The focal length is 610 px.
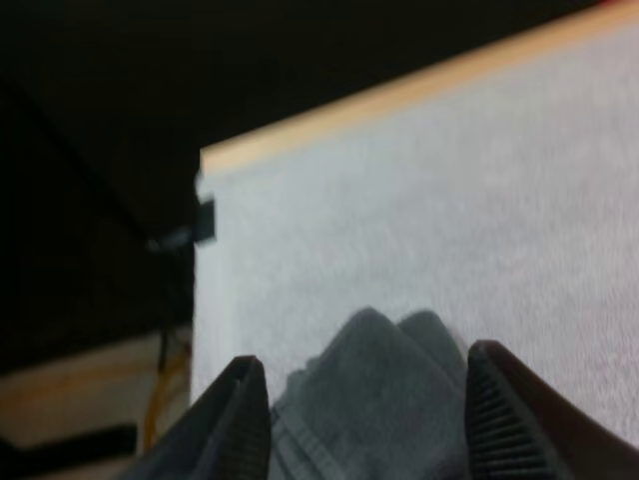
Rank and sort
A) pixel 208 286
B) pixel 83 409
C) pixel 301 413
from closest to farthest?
pixel 301 413
pixel 208 286
pixel 83 409

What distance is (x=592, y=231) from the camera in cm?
51.7

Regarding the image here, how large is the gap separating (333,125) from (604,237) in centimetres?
33.8

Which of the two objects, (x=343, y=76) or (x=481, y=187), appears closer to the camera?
(x=481, y=187)

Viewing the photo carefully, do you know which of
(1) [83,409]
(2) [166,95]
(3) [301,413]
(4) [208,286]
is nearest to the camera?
(3) [301,413]

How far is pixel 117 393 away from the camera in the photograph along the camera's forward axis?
5.523 ft

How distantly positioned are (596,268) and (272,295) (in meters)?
0.300

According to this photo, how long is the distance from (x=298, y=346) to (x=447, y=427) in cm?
17.6

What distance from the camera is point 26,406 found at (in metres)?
1.788

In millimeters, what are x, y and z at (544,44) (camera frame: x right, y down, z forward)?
(228, -222, 660)

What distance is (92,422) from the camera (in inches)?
65.49

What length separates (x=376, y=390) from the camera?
47.0cm

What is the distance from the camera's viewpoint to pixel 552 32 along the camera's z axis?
66.5 cm

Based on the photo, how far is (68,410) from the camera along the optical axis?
171.8 centimetres

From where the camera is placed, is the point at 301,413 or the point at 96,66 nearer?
the point at 301,413

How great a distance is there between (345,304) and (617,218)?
0.246 metres

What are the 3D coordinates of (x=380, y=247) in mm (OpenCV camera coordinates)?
(47, -3, 593)

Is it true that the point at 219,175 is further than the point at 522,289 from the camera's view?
Yes

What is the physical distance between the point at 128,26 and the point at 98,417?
1.191 m

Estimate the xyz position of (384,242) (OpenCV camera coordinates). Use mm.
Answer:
(51, -8, 595)

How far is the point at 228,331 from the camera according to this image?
605 mm

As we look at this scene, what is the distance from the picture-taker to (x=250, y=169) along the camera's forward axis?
740mm

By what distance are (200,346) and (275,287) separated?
94 millimetres
